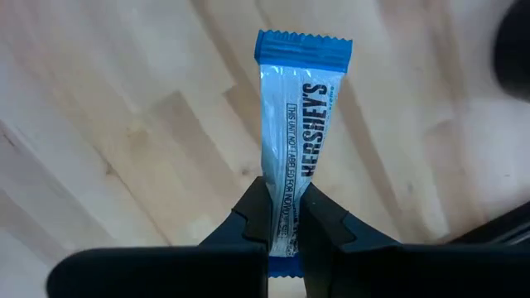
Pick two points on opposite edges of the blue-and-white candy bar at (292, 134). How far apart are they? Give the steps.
Physical size ≈ 8.0 cm
Edge pixels: (276, 276), (305, 34)
Size in the image = √((305 - 276)² + (276 - 34)²) = 244 px
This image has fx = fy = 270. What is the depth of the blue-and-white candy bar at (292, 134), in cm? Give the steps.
Distance = focal length · physical size / size in the image = 270 · 8.0 / 244 = 8.9 cm
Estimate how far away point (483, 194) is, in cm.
29.9
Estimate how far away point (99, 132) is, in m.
0.226
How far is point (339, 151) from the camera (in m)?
0.259
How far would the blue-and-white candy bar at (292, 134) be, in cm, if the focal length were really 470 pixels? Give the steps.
Distance = focal length · physical size / size in the image = 470 · 8.0 / 244 = 15.4 cm
